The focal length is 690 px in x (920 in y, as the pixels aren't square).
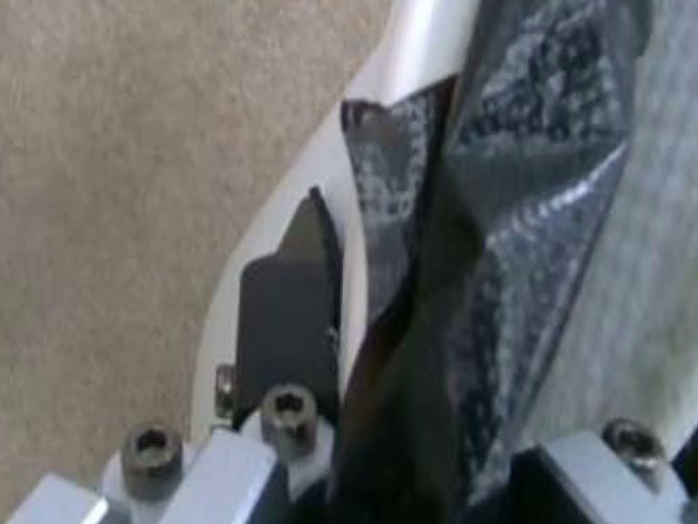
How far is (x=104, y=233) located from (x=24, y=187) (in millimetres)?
47

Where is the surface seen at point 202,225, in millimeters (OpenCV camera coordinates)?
(-90, -17, 413)

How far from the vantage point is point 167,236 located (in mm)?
398

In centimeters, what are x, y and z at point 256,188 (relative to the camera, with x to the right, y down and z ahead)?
(-6.1, -3.6, 44.2)

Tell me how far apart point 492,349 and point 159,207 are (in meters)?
0.340

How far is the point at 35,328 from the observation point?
1.126 ft

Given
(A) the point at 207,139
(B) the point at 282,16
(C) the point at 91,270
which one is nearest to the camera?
(C) the point at 91,270

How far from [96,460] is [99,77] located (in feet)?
0.551

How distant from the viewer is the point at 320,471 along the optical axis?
9.9 cm

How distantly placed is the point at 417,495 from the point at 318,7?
0.453 meters

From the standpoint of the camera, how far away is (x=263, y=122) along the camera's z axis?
0.457 metres

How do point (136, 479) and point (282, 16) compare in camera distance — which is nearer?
point (136, 479)

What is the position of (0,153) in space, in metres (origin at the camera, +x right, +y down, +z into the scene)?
(-0.188, -0.044, 0.353)

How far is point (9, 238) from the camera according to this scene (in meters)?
0.346

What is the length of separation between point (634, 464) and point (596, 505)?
18 millimetres

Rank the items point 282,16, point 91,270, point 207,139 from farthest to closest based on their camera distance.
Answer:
point 282,16, point 207,139, point 91,270

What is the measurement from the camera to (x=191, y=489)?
0.084 m

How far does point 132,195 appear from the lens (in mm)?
391

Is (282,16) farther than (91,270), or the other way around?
(282,16)

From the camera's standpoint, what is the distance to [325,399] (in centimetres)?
10.7

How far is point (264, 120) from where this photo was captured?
0.458 m

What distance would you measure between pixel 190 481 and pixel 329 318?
1.46 inches
